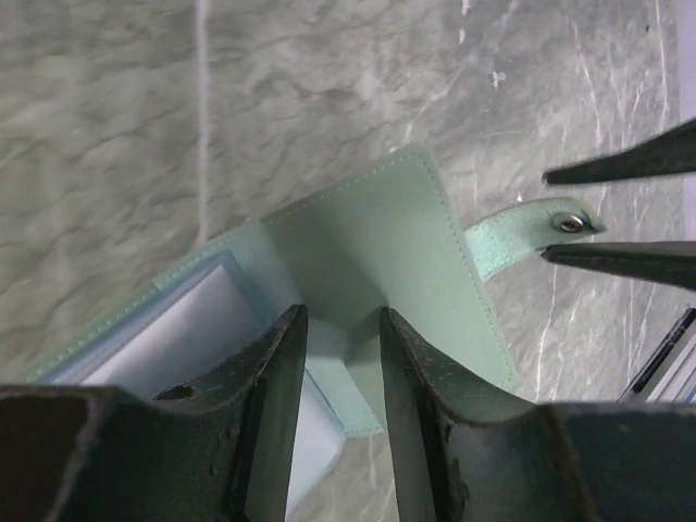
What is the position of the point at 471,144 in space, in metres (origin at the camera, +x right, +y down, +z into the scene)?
(0.064, -0.062, 0.219)

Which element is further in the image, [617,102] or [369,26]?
[617,102]

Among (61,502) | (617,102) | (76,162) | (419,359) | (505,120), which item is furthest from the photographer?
(617,102)

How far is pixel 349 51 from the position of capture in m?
0.171

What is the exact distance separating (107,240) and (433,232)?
3.96 inches

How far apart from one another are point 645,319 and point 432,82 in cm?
31.7

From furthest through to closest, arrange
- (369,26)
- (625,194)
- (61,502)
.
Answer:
(625,194) > (369,26) > (61,502)

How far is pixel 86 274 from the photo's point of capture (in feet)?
0.412

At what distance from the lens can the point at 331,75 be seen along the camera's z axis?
16.7 cm

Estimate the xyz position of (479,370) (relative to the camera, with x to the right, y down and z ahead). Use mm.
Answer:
(50, 40, 159)

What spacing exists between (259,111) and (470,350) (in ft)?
0.378

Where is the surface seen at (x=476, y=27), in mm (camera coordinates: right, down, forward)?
(66, -119, 213)

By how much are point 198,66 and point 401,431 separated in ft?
0.415

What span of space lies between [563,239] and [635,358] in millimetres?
298

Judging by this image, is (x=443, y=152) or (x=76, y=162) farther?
(x=443, y=152)

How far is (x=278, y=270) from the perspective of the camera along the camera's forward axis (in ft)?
0.466

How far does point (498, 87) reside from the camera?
8.95 inches

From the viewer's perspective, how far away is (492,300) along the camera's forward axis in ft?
0.788

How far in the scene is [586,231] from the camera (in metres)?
0.142

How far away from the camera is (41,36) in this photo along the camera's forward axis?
0.114m

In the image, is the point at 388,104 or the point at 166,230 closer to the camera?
the point at 166,230

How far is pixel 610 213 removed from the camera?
1.043 feet

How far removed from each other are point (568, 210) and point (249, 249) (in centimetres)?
10.9
